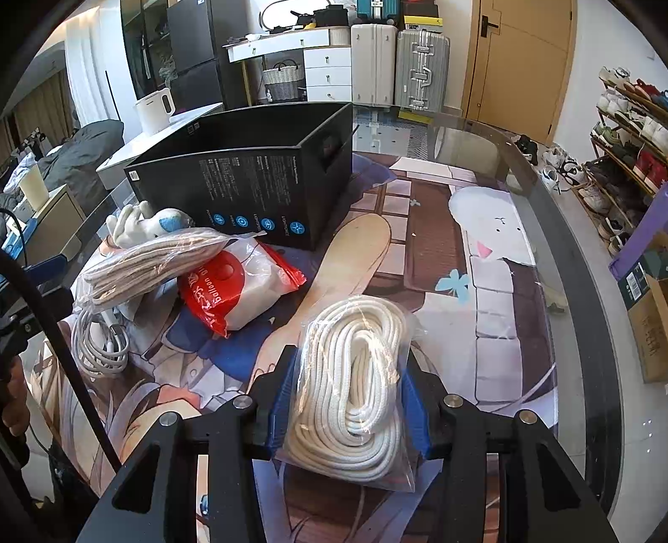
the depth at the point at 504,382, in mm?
110mm.
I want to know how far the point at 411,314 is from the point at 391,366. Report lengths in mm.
52mm.
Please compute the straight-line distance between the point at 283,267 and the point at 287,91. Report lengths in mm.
2130mm.
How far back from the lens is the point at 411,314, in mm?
143mm.
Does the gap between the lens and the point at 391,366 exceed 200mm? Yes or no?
No.
